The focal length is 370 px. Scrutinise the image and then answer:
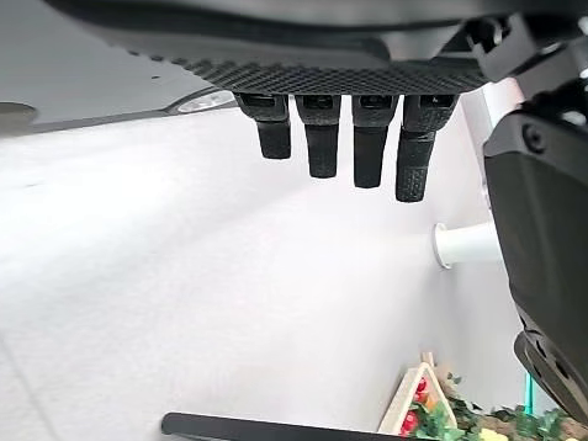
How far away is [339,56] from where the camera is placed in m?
0.06

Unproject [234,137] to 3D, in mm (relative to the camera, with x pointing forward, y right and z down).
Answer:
(920, -140, -202)

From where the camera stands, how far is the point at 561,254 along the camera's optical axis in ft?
0.20

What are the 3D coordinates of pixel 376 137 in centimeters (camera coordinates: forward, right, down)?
(15.4, 3.5, -3.5)

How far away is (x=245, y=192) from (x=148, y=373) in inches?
16.77

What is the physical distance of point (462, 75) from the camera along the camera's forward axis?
7.3 centimetres

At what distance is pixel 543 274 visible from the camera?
0.07 meters

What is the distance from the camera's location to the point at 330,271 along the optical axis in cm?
111.7

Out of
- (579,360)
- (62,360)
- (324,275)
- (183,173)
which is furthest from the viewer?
(324,275)

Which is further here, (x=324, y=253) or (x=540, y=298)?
(x=324, y=253)

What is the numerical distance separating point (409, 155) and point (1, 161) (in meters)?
0.61

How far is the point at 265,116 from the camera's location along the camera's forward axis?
0.14m

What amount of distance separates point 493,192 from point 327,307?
40.52 inches

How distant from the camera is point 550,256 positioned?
2.57 inches

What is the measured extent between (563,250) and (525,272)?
15mm

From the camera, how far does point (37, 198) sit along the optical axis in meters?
0.59

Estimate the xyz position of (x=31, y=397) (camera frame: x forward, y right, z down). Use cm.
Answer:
(53.1, -33.3, 22.6)

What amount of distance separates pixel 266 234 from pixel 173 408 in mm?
410

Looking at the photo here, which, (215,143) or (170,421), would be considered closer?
(170,421)

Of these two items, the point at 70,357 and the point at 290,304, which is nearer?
the point at 70,357

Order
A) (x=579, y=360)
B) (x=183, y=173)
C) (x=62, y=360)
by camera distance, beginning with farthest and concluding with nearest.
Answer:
(x=183, y=173), (x=62, y=360), (x=579, y=360)

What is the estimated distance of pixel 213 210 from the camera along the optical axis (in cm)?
83.2

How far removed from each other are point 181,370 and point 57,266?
268 mm
